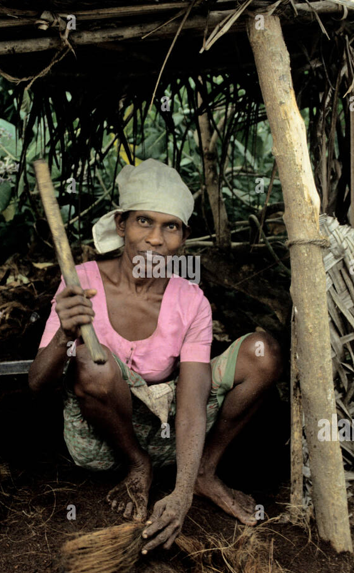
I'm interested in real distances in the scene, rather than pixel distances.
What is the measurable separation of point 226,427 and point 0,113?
154 centimetres

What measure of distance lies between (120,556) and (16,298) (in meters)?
2.29

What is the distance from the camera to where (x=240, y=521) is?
2.61 meters

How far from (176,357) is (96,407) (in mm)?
420

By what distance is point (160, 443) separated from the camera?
278 centimetres

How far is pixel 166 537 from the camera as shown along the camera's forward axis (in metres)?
2.17

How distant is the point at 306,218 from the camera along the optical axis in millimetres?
2354

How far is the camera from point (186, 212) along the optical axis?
8.66ft

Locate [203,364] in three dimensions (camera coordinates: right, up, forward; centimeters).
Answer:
(10, -29, 260)

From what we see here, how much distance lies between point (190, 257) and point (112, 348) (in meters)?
1.29

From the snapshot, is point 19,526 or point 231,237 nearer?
point 19,526

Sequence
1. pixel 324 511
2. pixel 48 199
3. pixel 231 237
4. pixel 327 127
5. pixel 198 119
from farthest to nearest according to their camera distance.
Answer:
pixel 231 237
pixel 198 119
pixel 327 127
pixel 324 511
pixel 48 199

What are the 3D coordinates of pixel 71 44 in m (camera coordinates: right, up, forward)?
(-0.35, 0.80, 2.32)

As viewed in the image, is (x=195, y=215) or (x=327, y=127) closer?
(x=327, y=127)

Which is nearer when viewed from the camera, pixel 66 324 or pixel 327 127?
pixel 66 324

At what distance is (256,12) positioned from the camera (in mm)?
2292

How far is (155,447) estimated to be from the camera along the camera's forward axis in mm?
2784

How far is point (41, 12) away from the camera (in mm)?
2126

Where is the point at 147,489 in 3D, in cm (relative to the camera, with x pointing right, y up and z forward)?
(-11, -74, 254)

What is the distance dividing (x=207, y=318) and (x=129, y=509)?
0.77 m

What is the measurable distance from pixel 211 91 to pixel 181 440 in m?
1.72

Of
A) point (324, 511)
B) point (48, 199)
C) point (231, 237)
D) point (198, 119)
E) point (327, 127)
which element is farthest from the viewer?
point (231, 237)

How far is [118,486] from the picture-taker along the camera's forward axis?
101 inches
